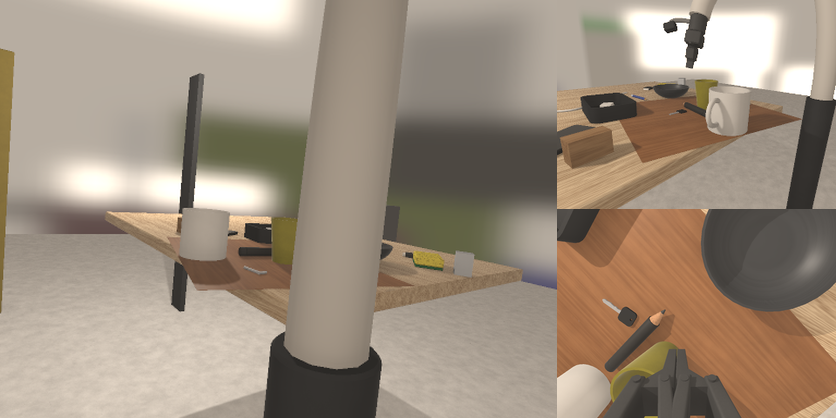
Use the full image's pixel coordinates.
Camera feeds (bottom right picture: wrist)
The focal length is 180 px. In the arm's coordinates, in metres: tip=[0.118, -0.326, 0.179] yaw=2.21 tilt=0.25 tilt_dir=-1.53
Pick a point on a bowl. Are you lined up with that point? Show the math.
Bowl: pixel (771, 249)
Going straight down, the gripper lands at: (698, 315)
Offset right in the picture ~ 0.080 m
Offset up in the picture ~ 0.085 m
Picture right, in the arm's axes = (cos(yaw), sin(yaw)) = (cos(2.21), sin(2.21)) = (-0.597, 0.803)
Picture up, in the arm's axes = (-sin(yaw), cos(yaw)) = (-0.803, -0.597)
Move = offset right * picture right + offset up * picture up = 0.080 * (-0.597, 0.803) + 0.085 * (-0.803, -0.597) = (-0.116, 0.013) m
Goal = tip + move = (0.118, -0.326) + (-0.116, 0.013) = (0.002, -0.313) m
Length of the move = sqrt((-0.116)**2 + 0.013**2) = 0.117 m
Lined up (within 0.02 m)? 0.117 >= 0.02, so no
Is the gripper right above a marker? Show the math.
Marker: pixel (634, 341)
Going straight down, the gripper lands at: (698, 315)
Offset right in the picture ~ -0.087 m
Offset up in the picture ~ -0.038 m
Picture right, in the arm's axes = (cos(yaw), sin(yaw)) = (cos(2.21), sin(2.21)) = (-0.597, 0.803)
Picture up, in the arm's axes = (-sin(yaw), cos(yaw)) = (-0.803, -0.597)
Move = offset right * picture right + offset up * picture up = -0.087 * (-0.597, 0.803) + (-0.038) * (-0.803, -0.597) = (0.082, -0.047) m
Goal = tip + move = (0.118, -0.326) + (0.082, -0.047) = (0.200, -0.373) m
Length of the move = sqrt(0.082**2 + (-0.047)**2) = 0.095 m
Lined up (within 0.02 m)? 0.095 >= 0.02, so no
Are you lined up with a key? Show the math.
Key: pixel (623, 313)
Going straight down, the gripper lands at: (698, 315)
Offset right in the picture ~ -0.108 m
Offset up in the picture ~ -0.003 m
Picture right, in the arm's axes = (cos(yaw), sin(yaw)) = (cos(2.21), sin(2.21)) = (-0.597, 0.803)
Picture up, in the arm's axes = (-sin(yaw), cos(yaw)) = (-0.803, -0.597)
Move = offset right * picture right + offset up * picture up = -0.108 * (-0.597, 0.803) + (-0.003) * (-0.803, -0.597) = (0.067, -0.085) m
Goal = tip + move = (0.118, -0.326) + (0.067, -0.085) = (0.185, -0.411) m
Length of the move = sqrt(0.067**2 + (-0.085)**2) = 0.108 m
Lined up (within 0.02 m)? 0.108 >= 0.02, so no
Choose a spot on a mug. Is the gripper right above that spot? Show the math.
Mug: pixel (574, 394)
Going straight down, the gripper lands at: (698, 315)
Offset right in the picture ~ -0.161 m
Offset up in the picture ~ -0.106 m
Picture right, in the arm's axes = (cos(yaw), sin(yaw)) = (cos(2.21), sin(2.21)) = (-0.597, 0.803)
Picture up, in the arm's axes = (-sin(yaw), cos(yaw)) = (-0.803, -0.597)
Move = offset right * picture right + offset up * picture up = -0.161 * (-0.597, 0.803) + (-0.106) * (-0.803, -0.597) = (0.181, -0.066) m
Goal = tip + move = (0.118, -0.326) + (0.181, -0.066) = (0.299, -0.392) m
Length of the move = sqrt(0.181**2 + (-0.066)**2) = 0.193 m
Lined up (within 0.02 m)? 0.193 >= 0.02, so no
